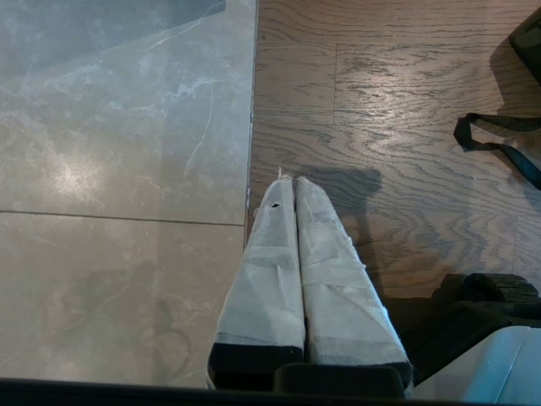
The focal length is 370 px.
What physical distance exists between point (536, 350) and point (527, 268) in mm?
297

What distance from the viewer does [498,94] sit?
1.906 feet

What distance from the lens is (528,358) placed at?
350 millimetres

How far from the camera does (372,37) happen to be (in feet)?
1.896

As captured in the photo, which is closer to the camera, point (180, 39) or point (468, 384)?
point (468, 384)

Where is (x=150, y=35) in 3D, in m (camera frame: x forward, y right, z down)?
(0.577, -0.191, -0.269)

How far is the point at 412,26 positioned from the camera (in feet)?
1.893

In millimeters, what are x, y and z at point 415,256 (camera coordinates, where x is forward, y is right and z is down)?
(592, 239, 88)

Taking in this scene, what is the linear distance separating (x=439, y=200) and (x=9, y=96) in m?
0.721

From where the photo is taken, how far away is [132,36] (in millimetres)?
577

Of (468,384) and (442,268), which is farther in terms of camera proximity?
(442,268)

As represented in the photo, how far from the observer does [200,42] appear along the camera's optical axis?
22.75 inches

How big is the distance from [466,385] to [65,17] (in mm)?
753

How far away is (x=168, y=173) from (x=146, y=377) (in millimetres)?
343

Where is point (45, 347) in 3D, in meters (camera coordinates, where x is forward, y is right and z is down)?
(0.599, -0.382, 0.246)

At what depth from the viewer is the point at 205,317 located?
1.934 feet

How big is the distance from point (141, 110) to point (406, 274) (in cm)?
50.6

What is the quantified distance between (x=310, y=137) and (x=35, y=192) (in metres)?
0.461

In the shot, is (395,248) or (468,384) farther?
(395,248)

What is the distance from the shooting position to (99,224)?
584mm

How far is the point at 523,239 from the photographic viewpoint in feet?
1.938
